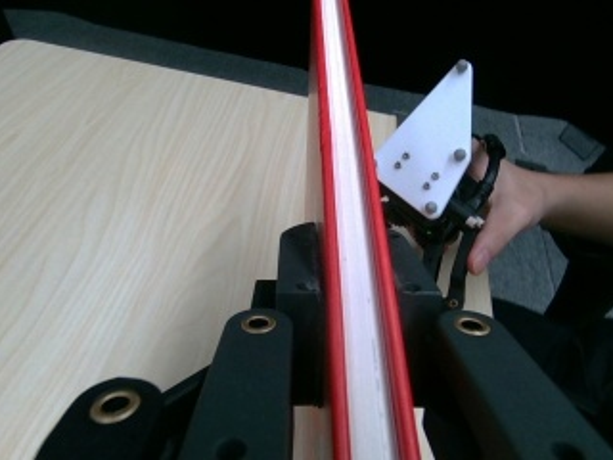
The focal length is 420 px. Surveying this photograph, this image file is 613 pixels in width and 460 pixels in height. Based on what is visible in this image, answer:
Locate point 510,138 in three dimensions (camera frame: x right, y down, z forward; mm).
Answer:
(788, -352, 1609)

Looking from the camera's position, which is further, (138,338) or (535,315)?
(535,315)

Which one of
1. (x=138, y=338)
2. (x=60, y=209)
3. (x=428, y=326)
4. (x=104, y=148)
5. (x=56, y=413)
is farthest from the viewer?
(x=104, y=148)

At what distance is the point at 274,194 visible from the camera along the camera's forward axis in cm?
41.3

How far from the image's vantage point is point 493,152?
25.9cm

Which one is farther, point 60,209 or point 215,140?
point 215,140

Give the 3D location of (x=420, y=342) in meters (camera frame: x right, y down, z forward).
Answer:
(0.022, 0.022, 0.081)

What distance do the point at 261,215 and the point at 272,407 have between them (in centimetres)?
34.1

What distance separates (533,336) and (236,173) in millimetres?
360

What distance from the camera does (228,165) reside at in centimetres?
43.1

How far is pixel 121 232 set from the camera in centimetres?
36.2

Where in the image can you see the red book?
[355,221]

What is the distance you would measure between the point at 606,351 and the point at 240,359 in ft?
1.569

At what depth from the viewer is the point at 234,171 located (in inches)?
16.81

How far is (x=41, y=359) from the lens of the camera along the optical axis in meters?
0.286

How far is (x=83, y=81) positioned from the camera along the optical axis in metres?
0.488

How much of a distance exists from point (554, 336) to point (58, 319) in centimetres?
47.5

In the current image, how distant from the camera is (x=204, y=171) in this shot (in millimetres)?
422
